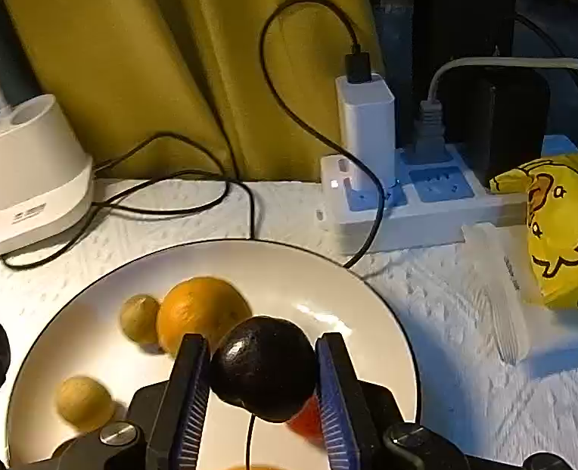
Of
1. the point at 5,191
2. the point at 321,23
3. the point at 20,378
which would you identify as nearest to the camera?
the point at 20,378

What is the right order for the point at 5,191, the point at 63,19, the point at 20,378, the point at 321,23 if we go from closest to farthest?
1. the point at 20,378
2. the point at 321,23
3. the point at 63,19
4. the point at 5,191

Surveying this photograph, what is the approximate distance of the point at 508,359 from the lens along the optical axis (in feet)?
0.66

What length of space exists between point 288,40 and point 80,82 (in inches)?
6.41

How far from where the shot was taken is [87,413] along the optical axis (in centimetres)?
17.5

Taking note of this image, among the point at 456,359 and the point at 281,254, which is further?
the point at 281,254

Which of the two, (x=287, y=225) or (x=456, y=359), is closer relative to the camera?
(x=456, y=359)

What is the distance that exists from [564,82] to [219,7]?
0.27 m

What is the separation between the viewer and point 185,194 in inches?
13.22

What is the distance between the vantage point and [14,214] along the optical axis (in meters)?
0.31

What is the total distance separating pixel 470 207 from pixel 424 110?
0.06m

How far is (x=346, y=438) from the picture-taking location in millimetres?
82

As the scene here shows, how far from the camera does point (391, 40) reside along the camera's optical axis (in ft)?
1.05

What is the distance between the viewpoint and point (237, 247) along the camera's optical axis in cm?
24.1

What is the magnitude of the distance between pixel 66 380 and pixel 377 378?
0.14 meters

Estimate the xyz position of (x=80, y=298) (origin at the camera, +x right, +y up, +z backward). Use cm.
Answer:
(-10.7, -3.3, -22.2)

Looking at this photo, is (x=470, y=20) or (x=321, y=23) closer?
(x=321, y=23)

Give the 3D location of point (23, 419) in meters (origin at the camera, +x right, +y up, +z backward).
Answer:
(-0.117, -0.084, -0.172)

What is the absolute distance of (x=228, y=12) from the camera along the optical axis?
0.836 feet

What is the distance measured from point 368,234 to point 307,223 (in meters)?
0.05

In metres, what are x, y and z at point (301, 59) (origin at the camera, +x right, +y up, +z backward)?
(0.008, 0.104, -0.263)

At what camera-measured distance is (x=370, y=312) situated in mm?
204

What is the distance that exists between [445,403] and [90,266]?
226mm
